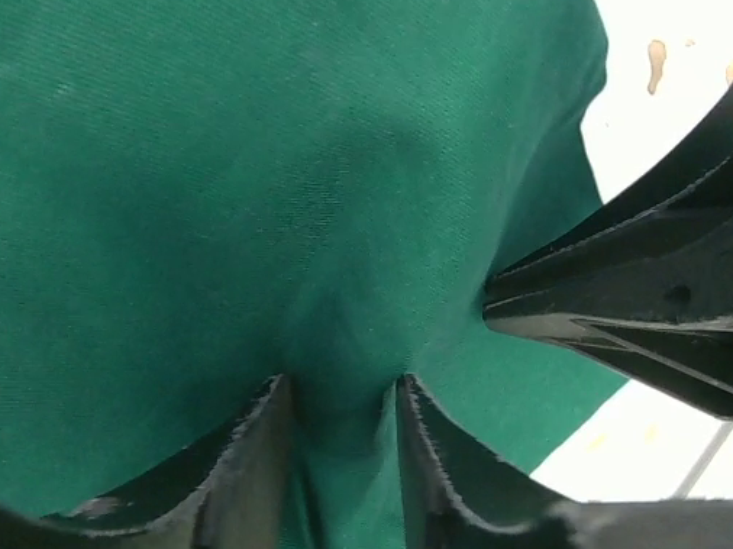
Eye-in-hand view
> Next, the distance between the spot at pixel (552, 261) and the spot at pixel (151, 57). Measure in centimeters. Reply in plain English.
The distance of the spot at pixel (552, 261) from the spot at pixel (151, 57) is about 11.4 cm.
> The spot at pixel (509, 244) to the spot at pixel (303, 51), how far (centimeters)? Reply in plain English.
The distance from the spot at pixel (509, 244) to the spot at pixel (303, 51) is 9.2 cm.
> what depth is the spot at pixel (506, 196) at
Measure in centimeters. Reply in plain English.
The camera's distance to the spot at pixel (506, 196) comes out to 16.7 cm.
> Let me know the depth of the spot at pixel (151, 57). Measure in centimeters. Reply in plain English.
The camera sees the spot at pixel (151, 57) at a depth of 10.8 cm.
> please estimate depth for the spot at pixel (303, 51)
Measure in centimeters. Reply in plain English.
In this image, the depth of the spot at pixel (303, 51) is roughly 12.1 cm.
> Which sits closer to the camera, the spot at pixel (97, 220) or the spot at pixel (509, 244), in this frame? Reply in plain English.
The nearer to the camera, of the spot at pixel (97, 220) and the spot at pixel (509, 244), is the spot at pixel (97, 220).
> When you look at this picture and think about how far things are from the camera, which would you say is nearer, the spot at pixel (552, 261) or the spot at pixel (315, 225)? Reply in plain English.
In the comparison between the spot at pixel (552, 261) and the spot at pixel (315, 225), the closer to the camera is the spot at pixel (315, 225).
> distance the spot at pixel (97, 220) and the spot at pixel (506, 196)
Measure in centimeters. Reply in plain English.
Taking depth into account, the spot at pixel (97, 220) and the spot at pixel (506, 196) are 11.0 cm apart.
